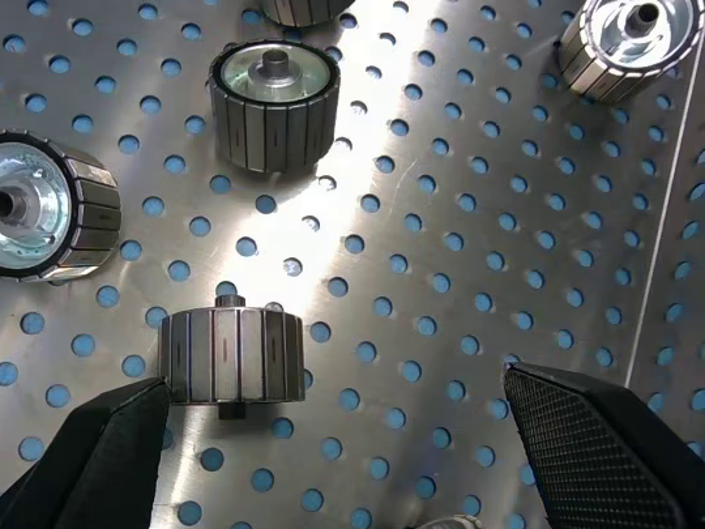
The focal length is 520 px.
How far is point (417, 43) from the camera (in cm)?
17.6
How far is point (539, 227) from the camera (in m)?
0.170
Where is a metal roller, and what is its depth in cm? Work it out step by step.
Position in the image: (35, 216)
Opposite edges: (35, 136), (35, 280)
Apparent size = 280 - 136 = 144 px
Physical size ≈ 3.7 cm
Distance = focal length × physical size / apparent size = 520 × 3.7 / 144 = 13.4 cm
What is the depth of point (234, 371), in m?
0.122
